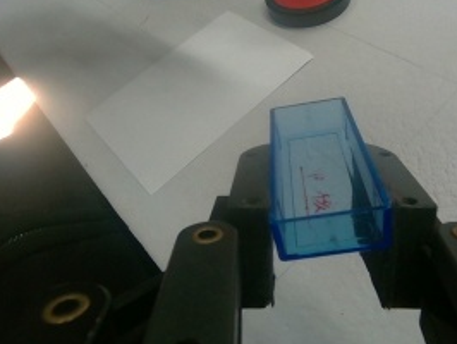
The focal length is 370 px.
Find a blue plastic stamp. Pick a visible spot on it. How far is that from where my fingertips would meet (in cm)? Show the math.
Where the fingertips would meet: pixel (310, 175), depth ≈ 11.2 cm
Blue plastic stamp: pixel (330, 202), depth ≈ 8.2 cm
Ahead = object depth - fingertip depth = 8.2 - 11.2 = -3.0 cm
Right of the fingertips ≈ 0.2 cm
Down from the fingertips ≈ 0.4 cm
Distance = √(ahead² + right² + down²) = √((-3.0)² + 0.2² + 0.4²) = 3.0 cm
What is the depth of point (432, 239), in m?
0.07
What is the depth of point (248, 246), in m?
0.08
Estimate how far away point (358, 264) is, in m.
0.18
